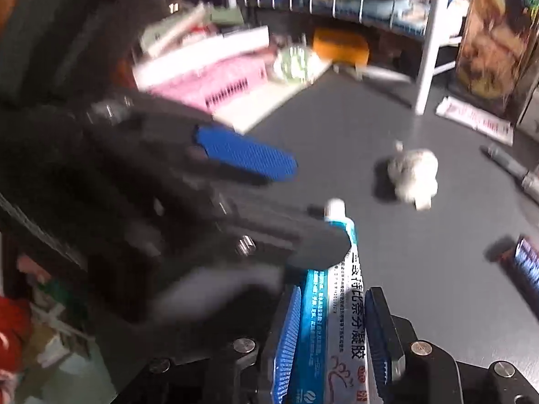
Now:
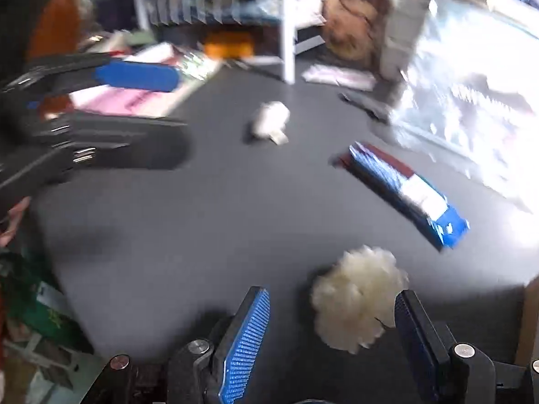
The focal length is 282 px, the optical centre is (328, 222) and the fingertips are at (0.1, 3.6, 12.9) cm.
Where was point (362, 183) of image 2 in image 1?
[517, 290]
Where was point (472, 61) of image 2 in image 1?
out of view
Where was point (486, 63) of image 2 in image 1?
out of view
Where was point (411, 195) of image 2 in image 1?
out of view
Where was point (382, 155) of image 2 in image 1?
out of view
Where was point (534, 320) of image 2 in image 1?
out of view
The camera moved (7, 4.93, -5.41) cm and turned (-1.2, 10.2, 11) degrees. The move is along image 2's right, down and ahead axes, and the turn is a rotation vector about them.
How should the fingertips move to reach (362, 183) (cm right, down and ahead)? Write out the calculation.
Same point in image 1: (517, 290)
Lens distortion: too large to triangulate
Depth by eye ≈ 22.1 cm
Right of the camera = (x - centre x) * depth / focal length = (362 - 328) * 22.1 / 282 = 2.7 cm
Down from the camera = (y - centre y) * depth / focal length = (183 - 222) * 22.1 / 282 = -3.1 cm
Offset = (right, down, depth) - fingertips = (2.7, -3.1, 22.1) - (0.1, 3.6, 12.9) = (2.6, -6.7, 9.2) cm
If I closed now, would that point be between the fingertips? no
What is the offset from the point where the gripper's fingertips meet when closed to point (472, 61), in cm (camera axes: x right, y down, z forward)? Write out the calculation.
Same point in image 1: out of view, so can't triangulate
Depth by eye ≈ 21.2 cm
Right of the camera ≈ 13.8 cm
Down from the camera ≈ -15.5 cm
Offset = (right, down, depth) - fingertips = (13.8, -15.5, 21.2) - (0.1, 3.6, 12.9) = (13.7, -19.1, 8.3) cm
If I closed now, would that point be between the fingertips? no
